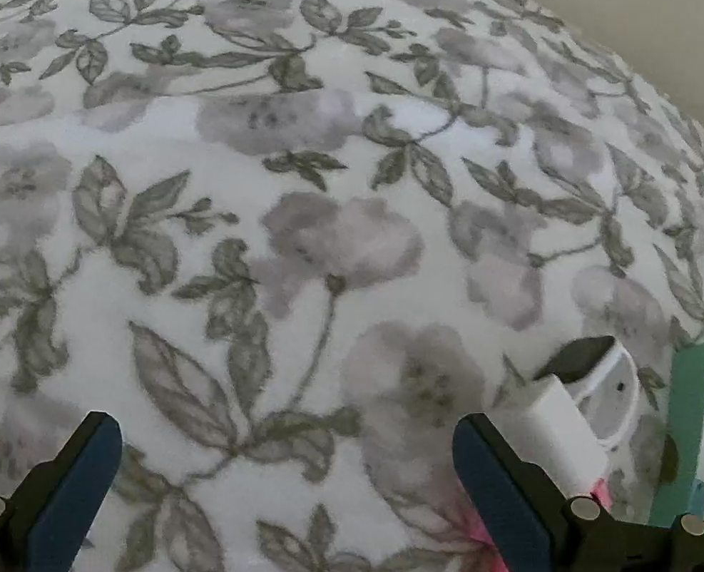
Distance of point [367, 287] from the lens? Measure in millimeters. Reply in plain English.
Roughly 183 mm from the viewpoint.
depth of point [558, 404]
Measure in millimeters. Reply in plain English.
Point [558, 404] sits about 139 mm away.
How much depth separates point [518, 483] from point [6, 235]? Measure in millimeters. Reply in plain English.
Around 71 mm deeper.
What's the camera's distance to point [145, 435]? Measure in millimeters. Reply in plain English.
The depth is 142 mm.
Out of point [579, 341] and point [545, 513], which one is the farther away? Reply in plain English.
Farther: point [579, 341]
